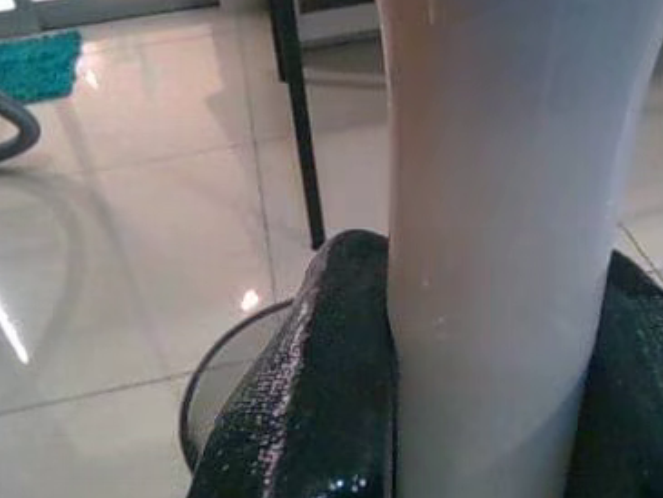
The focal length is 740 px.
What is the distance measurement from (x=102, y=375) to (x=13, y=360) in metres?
0.12

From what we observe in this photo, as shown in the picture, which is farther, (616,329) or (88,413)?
(88,413)

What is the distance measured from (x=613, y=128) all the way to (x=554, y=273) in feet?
0.04

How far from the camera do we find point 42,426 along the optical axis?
0.88 meters

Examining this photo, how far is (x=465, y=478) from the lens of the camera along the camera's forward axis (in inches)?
2.86

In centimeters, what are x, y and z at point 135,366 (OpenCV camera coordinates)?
(-23.0, 13.7, 91.5)

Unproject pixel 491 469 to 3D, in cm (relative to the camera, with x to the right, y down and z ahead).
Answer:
(1.5, 2.1, 7.2)

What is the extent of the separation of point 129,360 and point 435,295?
90.4cm

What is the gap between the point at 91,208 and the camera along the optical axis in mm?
1140

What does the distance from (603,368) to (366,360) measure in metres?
0.02

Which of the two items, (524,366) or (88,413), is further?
(88,413)

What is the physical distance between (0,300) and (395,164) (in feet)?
3.45

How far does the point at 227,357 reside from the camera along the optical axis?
2.141ft

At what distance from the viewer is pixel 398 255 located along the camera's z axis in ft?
0.22

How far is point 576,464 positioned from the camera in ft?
0.24

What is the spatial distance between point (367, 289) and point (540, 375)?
18 mm

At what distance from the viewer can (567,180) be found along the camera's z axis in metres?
0.06

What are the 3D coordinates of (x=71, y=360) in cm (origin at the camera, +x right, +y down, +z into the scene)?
(-30.9, 13.2, 93.5)

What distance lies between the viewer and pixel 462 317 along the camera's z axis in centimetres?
6.3

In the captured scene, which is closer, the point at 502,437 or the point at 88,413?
the point at 502,437

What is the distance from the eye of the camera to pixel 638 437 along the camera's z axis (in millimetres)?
59
